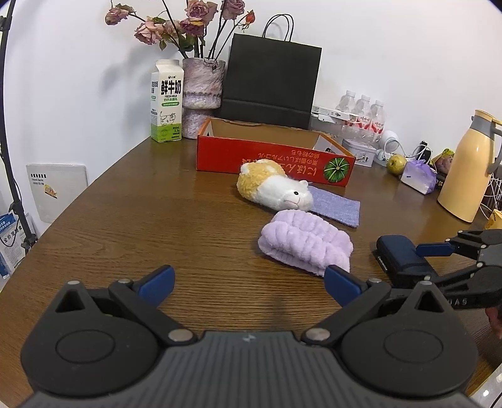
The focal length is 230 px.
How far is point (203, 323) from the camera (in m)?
0.177
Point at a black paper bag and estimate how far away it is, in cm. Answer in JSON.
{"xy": [269, 84], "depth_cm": 57.3}
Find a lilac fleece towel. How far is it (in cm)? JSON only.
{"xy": [297, 238], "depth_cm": 22.5}
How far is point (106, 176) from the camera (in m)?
0.379
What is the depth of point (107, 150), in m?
0.748
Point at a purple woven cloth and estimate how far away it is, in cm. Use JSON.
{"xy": [332, 206], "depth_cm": 38.5}
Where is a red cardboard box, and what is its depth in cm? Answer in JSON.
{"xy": [311, 156], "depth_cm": 43.7}
